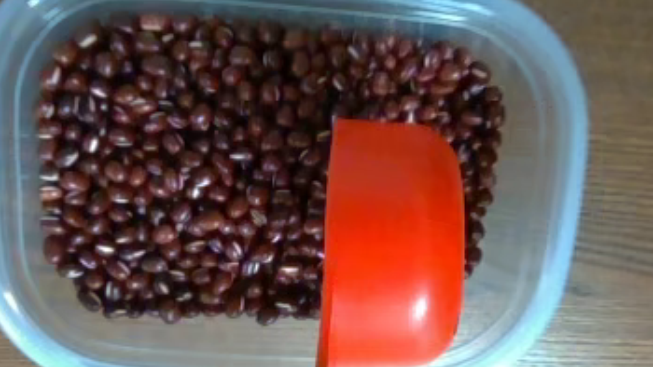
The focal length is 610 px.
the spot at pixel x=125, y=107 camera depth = 170 mm
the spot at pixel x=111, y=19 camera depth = 167 mm
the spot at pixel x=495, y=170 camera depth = 201 mm
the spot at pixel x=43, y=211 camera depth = 171 mm
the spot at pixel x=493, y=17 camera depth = 154 mm
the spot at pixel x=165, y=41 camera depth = 174 mm
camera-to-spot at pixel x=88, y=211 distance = 173 mm
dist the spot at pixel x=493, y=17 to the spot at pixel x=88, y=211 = 122 mm
